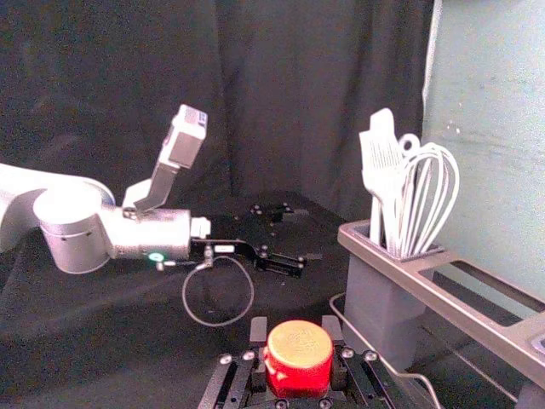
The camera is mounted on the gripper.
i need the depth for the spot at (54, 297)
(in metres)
0.450 m
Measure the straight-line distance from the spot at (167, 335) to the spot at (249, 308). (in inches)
4.1 in
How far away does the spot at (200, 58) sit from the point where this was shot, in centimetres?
69.2 cm
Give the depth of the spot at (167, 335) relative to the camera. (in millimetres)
387 mm
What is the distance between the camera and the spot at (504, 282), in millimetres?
223 mm
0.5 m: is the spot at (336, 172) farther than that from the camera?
yes
